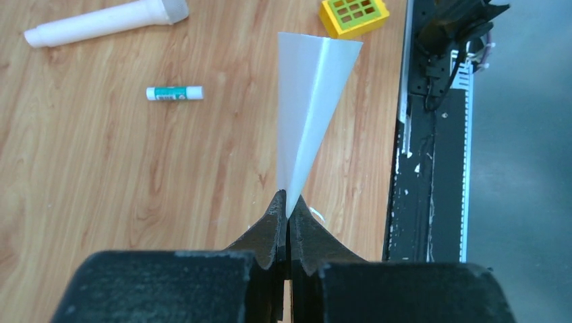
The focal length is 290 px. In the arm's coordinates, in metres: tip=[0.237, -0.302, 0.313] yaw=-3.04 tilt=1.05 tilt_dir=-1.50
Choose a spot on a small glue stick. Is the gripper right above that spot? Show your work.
Small glue stick: pixel (173, 93)
Going straight down, the gripper lands at: (288, 198)
Error right in the picture ≈ -0.161 m
Error up in the picture ≈ 0.167 m
Picture right, in the arm's axes = (cos(yaw), sin(yaw)) = (cos(-3.04), sin(-3.04)) = (-0.995, -0.101)
Picture up, in the arm's axes = (-sin(yaw), cos(yaw)) = (0.101, -0.995)
Move = error right * picture right + error up * picture up = -0.161 * (-0.995, -0.101) + 0.167 * (0.101, -0.995) = (0.177, -0.150) m
Goal = tip + move = (0.237, -0.302) + (0.177, -0.150) = (0.414, -0.452) m
Distance to move = sqrt(0.177^2 + (-0.150)^2) = 0.232 m
Lined up (within 0.02 m)? 0.232 >= 0.02, so no
